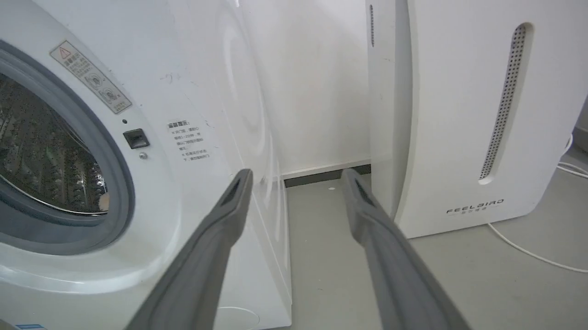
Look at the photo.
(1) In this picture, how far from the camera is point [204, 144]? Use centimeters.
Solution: 24.6 cm from the camera.
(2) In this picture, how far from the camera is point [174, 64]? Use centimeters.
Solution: 20.5 cm from the camera.
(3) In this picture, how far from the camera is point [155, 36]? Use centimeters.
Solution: 19.2 cm from the camera.
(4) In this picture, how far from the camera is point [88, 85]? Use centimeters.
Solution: 22.7 cm from the camera.
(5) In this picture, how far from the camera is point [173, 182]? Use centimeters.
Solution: 29.1 cm from the camera.
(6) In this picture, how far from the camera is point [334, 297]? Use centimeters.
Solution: 52.8 cm from the camera.
